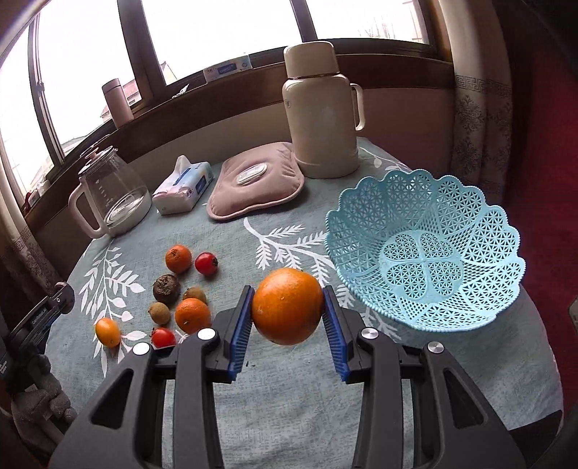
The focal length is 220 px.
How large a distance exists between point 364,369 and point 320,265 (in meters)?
0.186

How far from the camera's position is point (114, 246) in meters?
0.383

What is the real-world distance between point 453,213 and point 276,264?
23.6 centimetres

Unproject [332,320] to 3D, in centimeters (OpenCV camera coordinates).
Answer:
(1.9, 3.7, 8.9)

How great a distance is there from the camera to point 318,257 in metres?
0.257

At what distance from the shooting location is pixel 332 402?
14.0 cm

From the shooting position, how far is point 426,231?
0.801 feet

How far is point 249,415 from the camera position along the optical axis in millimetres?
140

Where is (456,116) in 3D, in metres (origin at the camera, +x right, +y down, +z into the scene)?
(0.634, -0.448, 0.576)

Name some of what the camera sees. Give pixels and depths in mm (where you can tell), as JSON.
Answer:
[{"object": "cream thermos", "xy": [321, 108], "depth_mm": 312}, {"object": "tissue pack", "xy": [184, 187], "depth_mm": 391}, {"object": "tangerine", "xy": [178, 258], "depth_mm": 272}, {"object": "glass kettle", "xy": [111, 195]}, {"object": "light blue lattice basket", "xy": [466, 213], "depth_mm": 212}, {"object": "dark shrivelled fruit", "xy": [166, 288], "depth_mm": 245}]

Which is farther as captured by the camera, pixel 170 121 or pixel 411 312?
pixel 170 121

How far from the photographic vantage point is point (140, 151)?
0.518 metres

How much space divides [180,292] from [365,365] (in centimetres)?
26.0

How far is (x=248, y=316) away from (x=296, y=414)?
0.375 ft

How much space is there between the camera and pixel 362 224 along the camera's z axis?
25.1 cm

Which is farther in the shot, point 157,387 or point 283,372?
point 283,372

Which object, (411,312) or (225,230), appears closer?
(411,312)

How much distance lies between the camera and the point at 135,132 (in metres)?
0.480
